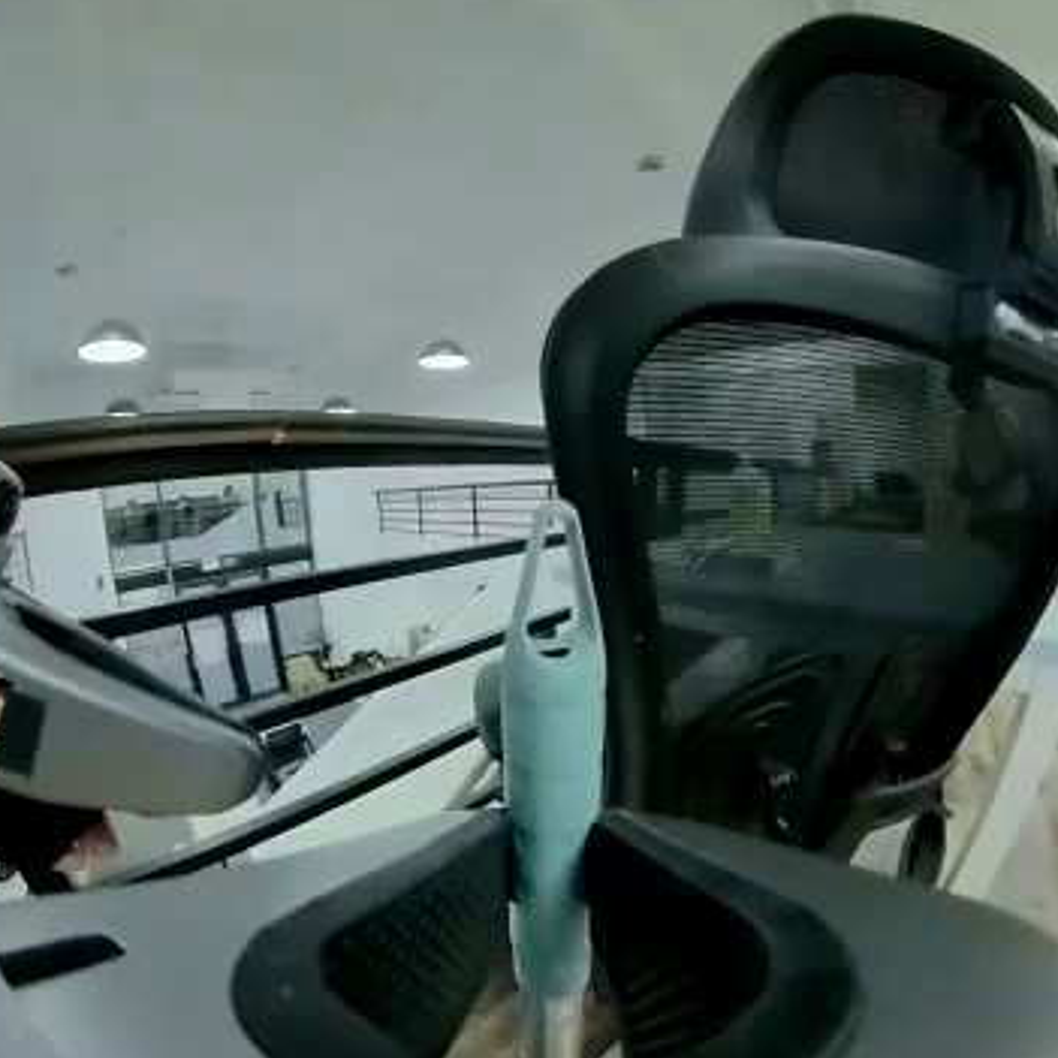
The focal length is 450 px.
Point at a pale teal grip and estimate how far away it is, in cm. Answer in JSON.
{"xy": [553, 679], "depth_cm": 10.0}
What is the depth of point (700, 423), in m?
0.209
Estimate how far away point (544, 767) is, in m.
0.101
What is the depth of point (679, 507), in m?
0.228
